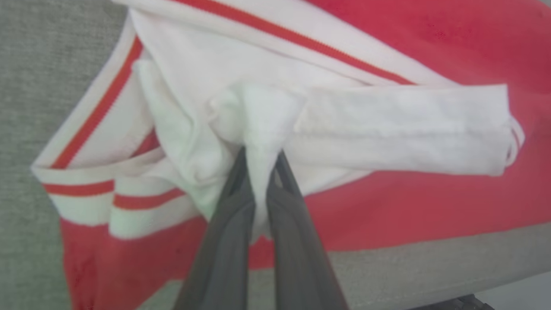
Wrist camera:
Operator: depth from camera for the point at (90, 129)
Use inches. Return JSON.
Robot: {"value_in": 3.6}
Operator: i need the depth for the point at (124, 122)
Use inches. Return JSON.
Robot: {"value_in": 3.7}
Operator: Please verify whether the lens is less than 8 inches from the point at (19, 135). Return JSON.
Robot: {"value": true}
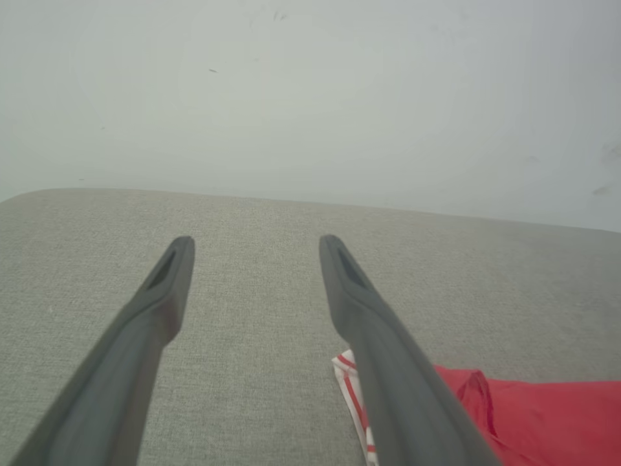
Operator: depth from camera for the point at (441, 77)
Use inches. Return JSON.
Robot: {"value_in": 22.7}
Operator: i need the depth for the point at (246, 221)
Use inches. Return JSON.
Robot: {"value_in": 16.1}
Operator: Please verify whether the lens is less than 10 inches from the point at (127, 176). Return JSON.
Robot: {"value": false}
